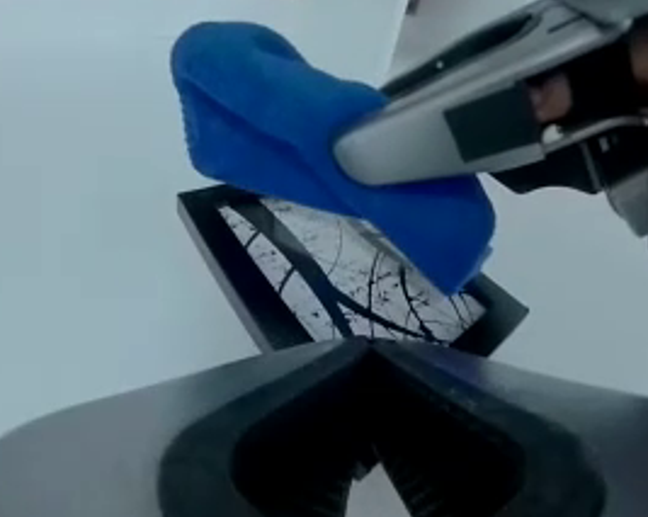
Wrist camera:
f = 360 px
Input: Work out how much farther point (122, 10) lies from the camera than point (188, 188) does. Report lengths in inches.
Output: about 6.2 in
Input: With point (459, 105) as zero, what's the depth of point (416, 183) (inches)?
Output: about 1.5 in
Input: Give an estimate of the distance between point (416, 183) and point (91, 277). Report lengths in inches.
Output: about 5.7 in
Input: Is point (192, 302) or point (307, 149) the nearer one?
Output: point (307, 149)
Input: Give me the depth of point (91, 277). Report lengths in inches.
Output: about 6.0 in
